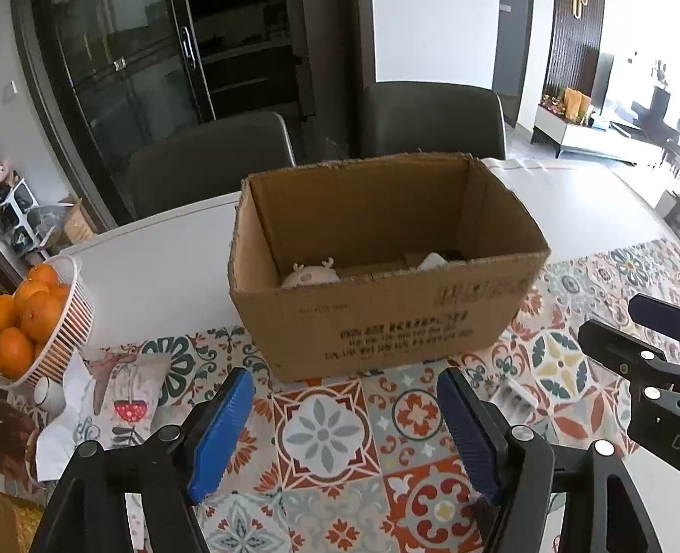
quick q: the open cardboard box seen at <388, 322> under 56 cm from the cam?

yes

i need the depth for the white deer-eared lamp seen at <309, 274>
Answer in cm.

about 32.9 cm

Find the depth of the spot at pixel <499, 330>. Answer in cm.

about 27.2 cm

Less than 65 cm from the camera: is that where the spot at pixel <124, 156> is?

no

